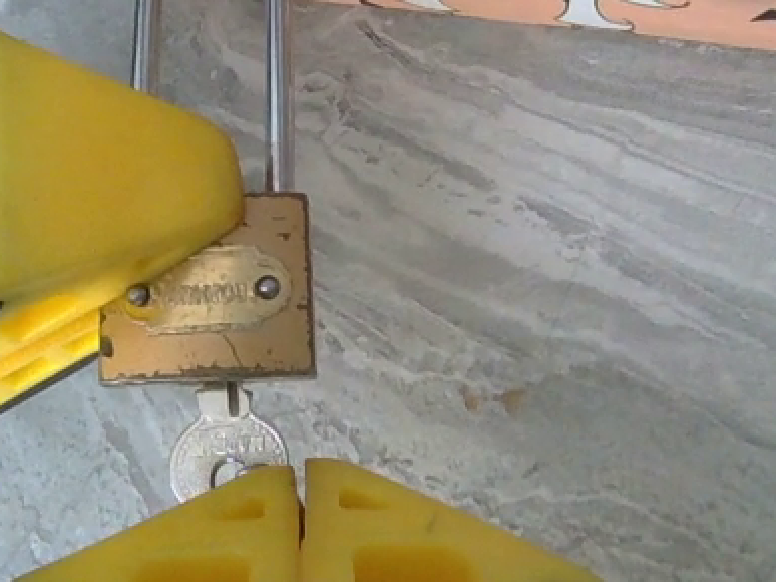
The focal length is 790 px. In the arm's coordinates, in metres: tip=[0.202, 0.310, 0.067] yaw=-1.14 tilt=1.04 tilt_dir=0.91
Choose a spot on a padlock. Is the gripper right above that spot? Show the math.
Padlock: pixel (225, 318)
Going straight down, the gripper lands at: (491, 521)
Gap right in the image ≈ -0.002 m
Gap up in the image ≈ 0.022 m
Image right, in the arm's axes = (cos(yaw), sin(yaw)) = (cos(-1.14), sin(-1.14)) = (0.418, -0.909)
Image up, in the arm's axes = (-sin(yaw), cos(yaw)) = (0.909, 0.418)
Move = gap right · image right + gap up · image up = -0.002 · (0.418, -0.909) + 0.022 · (0.909, 0.418) = (0.019, 0.011) m
New position = tip + move = (0.202, 0.310) + (0.019, 0.011) = (0.221, 0.321) m
Length of the move = √(0.019² + 0.011²) = 0.022 m
Lined up (within 0.02 m)? 0.022 ≥ 0.02, so no
